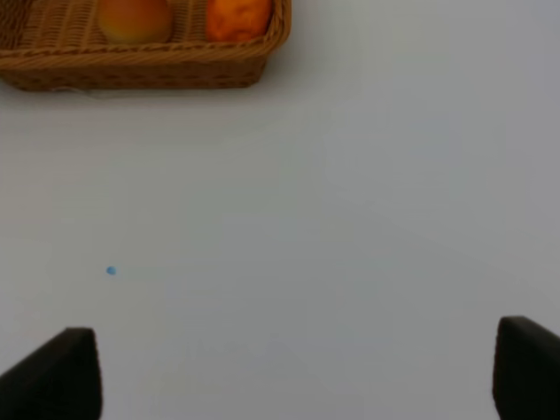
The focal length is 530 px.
Can you tell how far the tan basket at x=129, y=72 is from the camera? I need it in m. Tell me briefly. About 0.457 metres from the camera.
I want to know how far the spot at x=525, y=297 is from the camera. I need it in m. Tell me briefly. It's roughly 0.381 metres from the lens.
Could you tell me how far apart the tan basket at x=129, y=72 and the orange at x=237, y=17 really are? I need it in m. Tell me briefly. It comes to 0.102 metres.
What's the depth to the orange at x=237, y=17? I need it in m. Tell me briefly. Around 0.445 metres.
Distance of the spot at x=33, y=237 from the lens? I need it in m. Tell me briefly. I'd estimate 0.419 metres.
What's the depth of the spot at x=457, y=163 in this frame? I need it in m. Tell me briefly. About 0.445 metres from the camera.
How far from the camera would you say the spot at x=187, y=108 is? I need it in m. Tell me briefly. The spot at x=187, y=108 sits about 0.487 metres away.
Can you tell if the spot at x=463, y=141 is more than 0.3 metres away from the camera? Yes.
